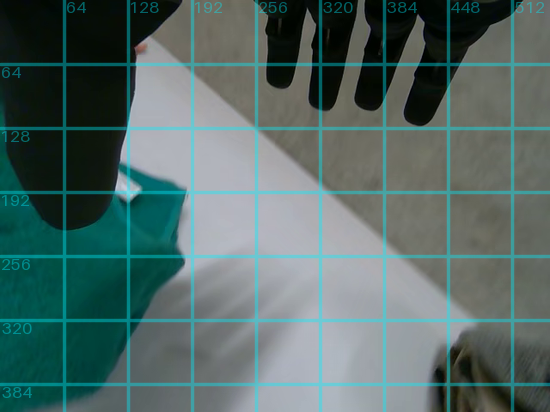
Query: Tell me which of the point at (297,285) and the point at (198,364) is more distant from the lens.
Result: The point at (297,285)
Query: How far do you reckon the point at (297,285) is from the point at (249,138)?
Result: 36.7 cm
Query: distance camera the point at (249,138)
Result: 66.1 cm
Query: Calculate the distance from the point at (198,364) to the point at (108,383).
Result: 6.0 cm
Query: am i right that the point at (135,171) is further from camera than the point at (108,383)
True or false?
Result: True
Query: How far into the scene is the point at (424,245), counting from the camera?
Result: 63.3 cm
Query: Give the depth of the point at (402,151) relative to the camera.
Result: 62.4 cm
